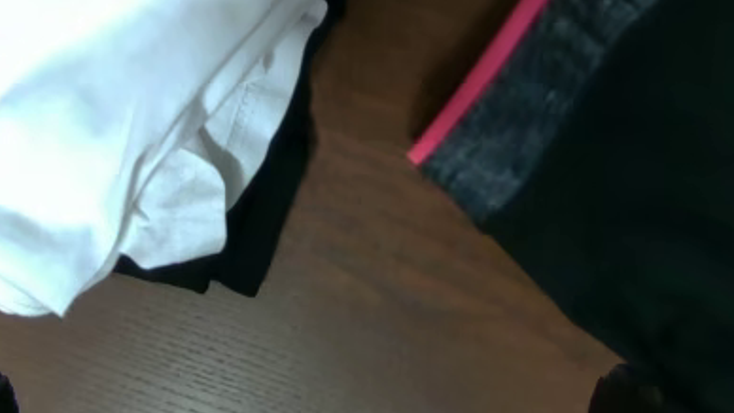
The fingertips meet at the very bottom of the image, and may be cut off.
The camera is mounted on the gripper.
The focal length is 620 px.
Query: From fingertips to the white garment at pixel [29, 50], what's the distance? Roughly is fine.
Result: around 18 cm
